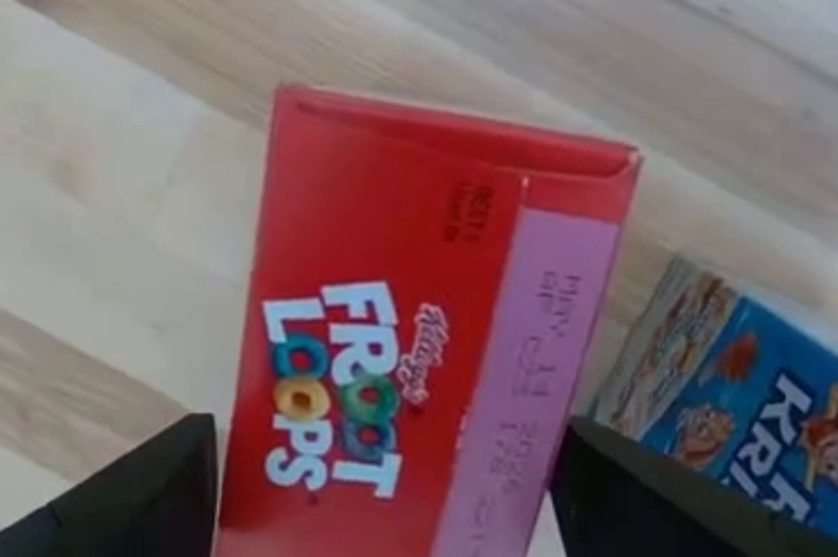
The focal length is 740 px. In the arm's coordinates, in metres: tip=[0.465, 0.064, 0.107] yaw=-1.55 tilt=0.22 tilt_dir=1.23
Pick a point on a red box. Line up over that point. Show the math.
Red box: at (414, 364)
Going straight down, the gripper lands at: (391, 449)
Offset right in the picture ≈ 0.003 m
Offset up in the picture ≈ 0.017 m
Picture right, in the arm's axes = (cos(yaw), sin(yaw)) = (cos(-1.55), sin(-1.55)) = (0.021, -1.000)
Picture up, in the arm's axes = (-sin(yaw), cos(yaw)) = (1.000, 0.021)
Move = offset right × picture right + offset up × picture up = 0.003 × (0.021, -1.000) + 0.017 × (1.000, 0.021) = (0.017, -0.003) m
Target = tip + move = (0.465, 0.064) + (0.017, -0.003) = (0.482, 0.061) m
Length of the move = √(0.017² + (-0.003)²) = 0.017 m
Lined up before the move (within 0.02 m)? 0.017 < 0.02, so yes
